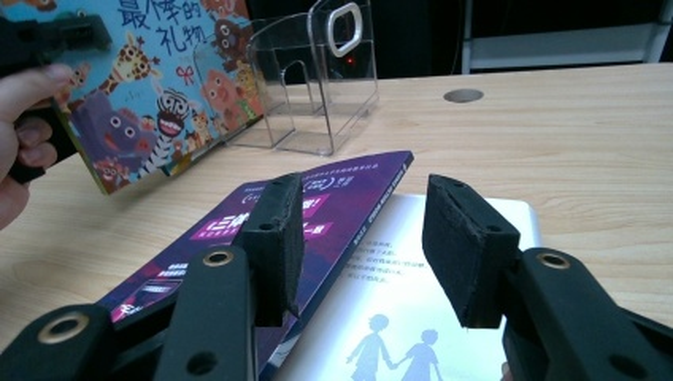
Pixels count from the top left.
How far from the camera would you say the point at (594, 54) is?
1.521 metres
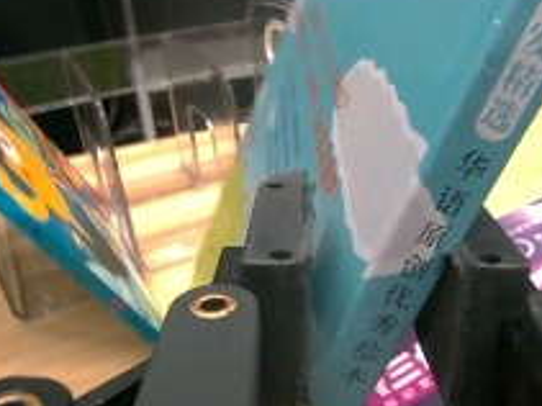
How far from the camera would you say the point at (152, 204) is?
0.472 metres
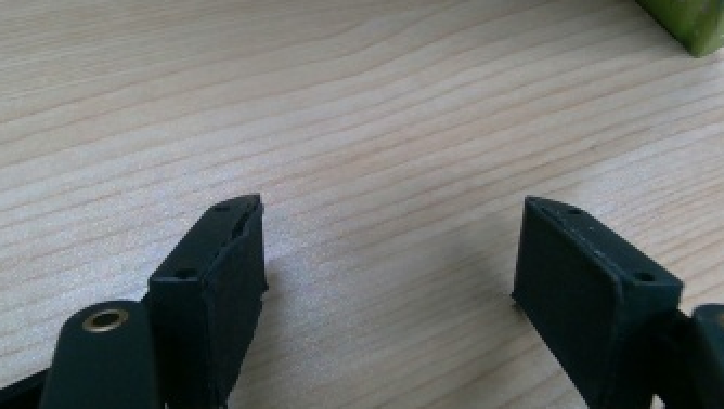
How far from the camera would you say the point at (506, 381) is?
0.099 metres
